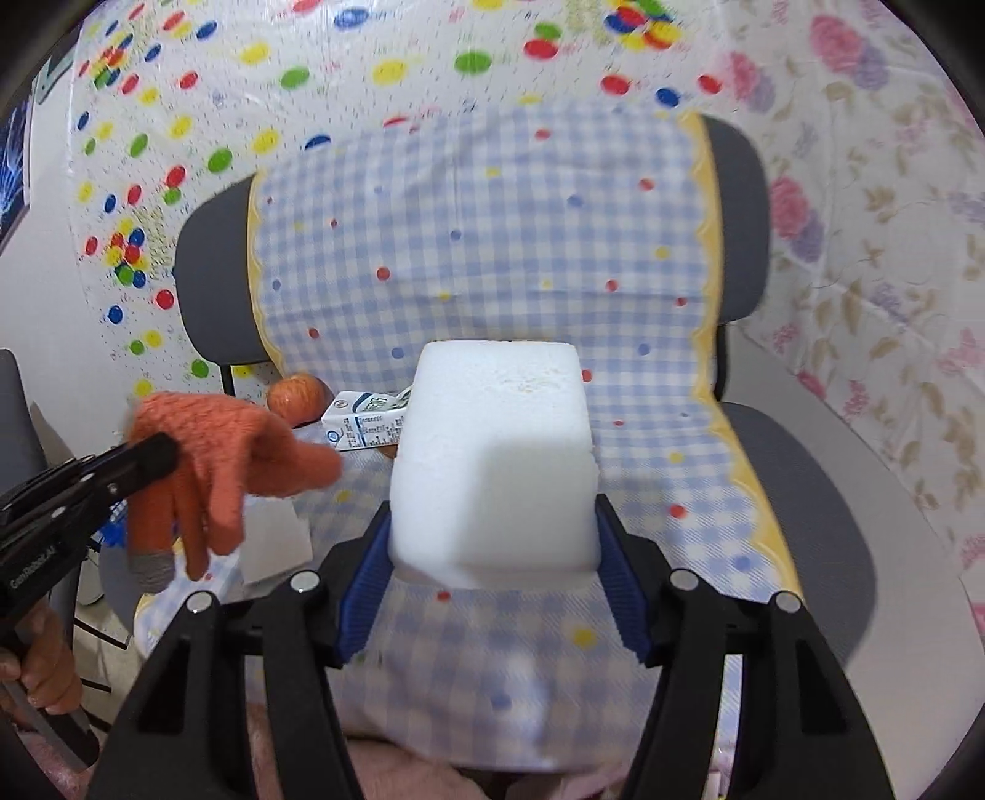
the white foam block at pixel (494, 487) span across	2.6 inches
